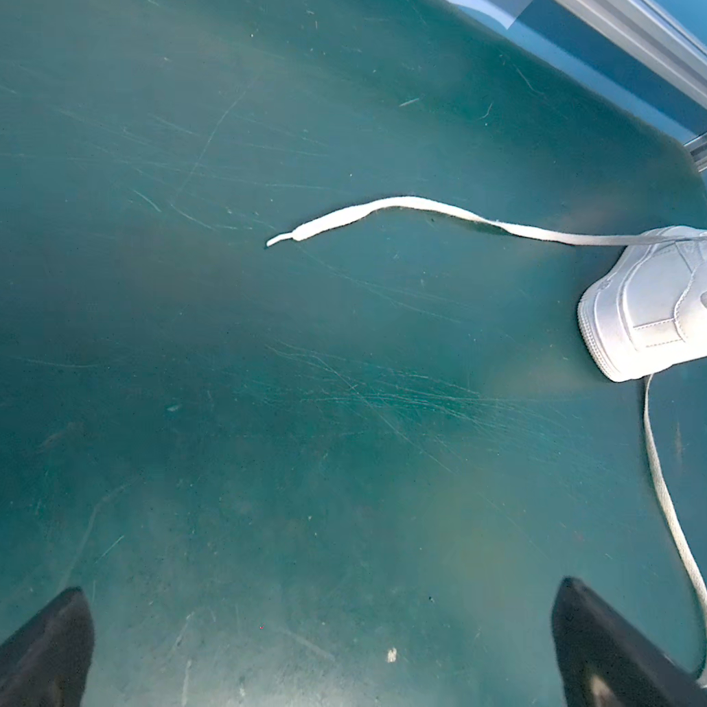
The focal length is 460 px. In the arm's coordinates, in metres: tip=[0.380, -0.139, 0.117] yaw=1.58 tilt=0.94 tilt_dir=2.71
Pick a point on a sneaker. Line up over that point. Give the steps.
Sneaker: pixel (669, 304)
Going straight down, the gripper lands at: (175, 564)
Gap right in the image ≈ 0.325 m
Gap up in the image ≈ 0.150 m
Image right, in the arm's axes = (cos(yaw), sin(yaw)) = (cos(1.58), sin(1.58)) = (-0.009, 1.000)
Image up, in the arm's axes = (-sin(yaw), cos(yaw)) = (-1.000, -0.009)
Move = gap right * image right + gap up * image up = 0.325 * (-0.009, 1.000) + 0.150 * (-1.000, -0.009) = (-0.153, 0.324) m
Goal = tip + move = (0.380, -0.139) + (-0.153, 0.324) = (0.227, 0.185) m
Distance to move = sqrt((-0.153)^2 + 0.324^2) = 0.358 m
Lined up before moving (within 0.02 m)? 0.358 >= 0.02, so no
